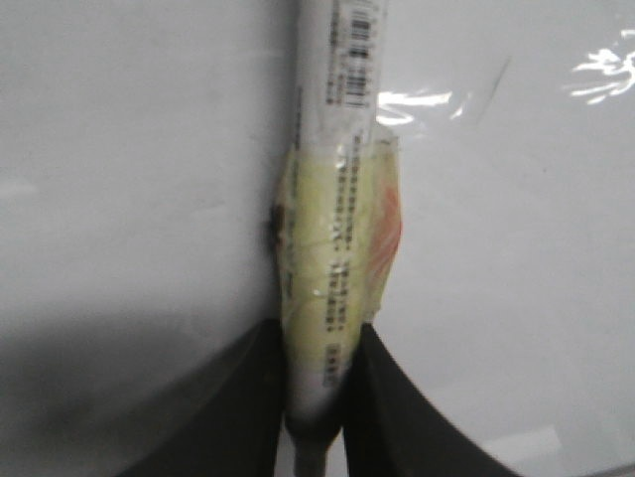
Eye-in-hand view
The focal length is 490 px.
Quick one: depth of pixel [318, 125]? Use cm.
8.8 centimeters
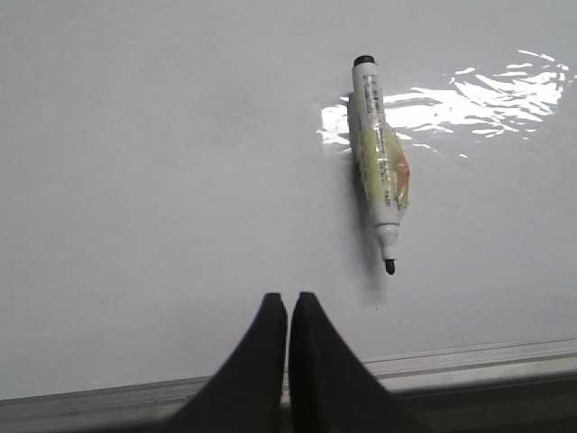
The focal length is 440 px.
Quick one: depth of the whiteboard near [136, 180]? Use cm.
27.2 centimeters
